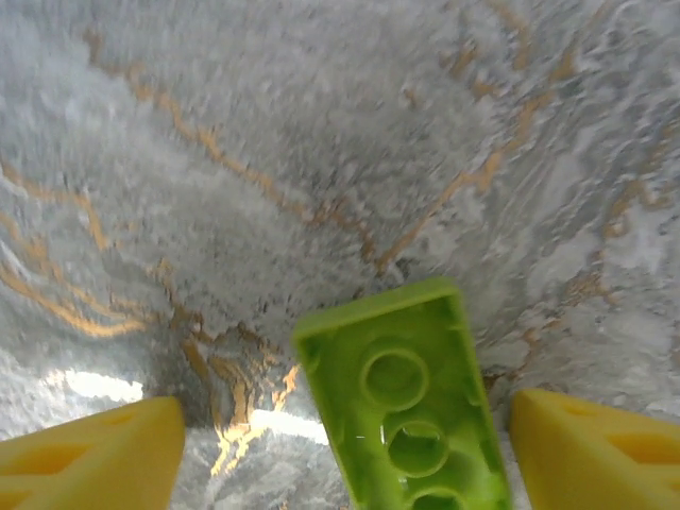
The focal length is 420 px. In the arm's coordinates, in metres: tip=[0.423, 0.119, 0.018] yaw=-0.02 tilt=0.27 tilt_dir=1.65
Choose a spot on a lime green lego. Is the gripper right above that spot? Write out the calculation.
Lime green lego: pixel (388, 360)
Going straight down, the gripper lands at: (346, 412)
Offset right in the picture ≈ 0.010 m
Offset up in the picture ≈ 0.015 m
Picture right, in the arm's axes = (cos(yaw), sin(yaw)) = (cos(-0.02), sin(-0.02)) = (1.000, -0.020)
Picture up, in the arm's axes = (-sin(yaw), cos(yaw)) = (0.020, 1.000)
Move = offset right × picture right + offset up × picture up = 0.010 × (1.000, -0.020) + 0.015 × (0.020, 1.000) = (0.010, 0.015) m
Target = tip + move = (0.423, 0.119) + (0.010, 0.015) = (0.433, 0.134) m
Distance to move = √(0.010² + 0.015²) = 0.018 m
Lined up (within 0.02 m)? 0.018 < 0.02, so yes
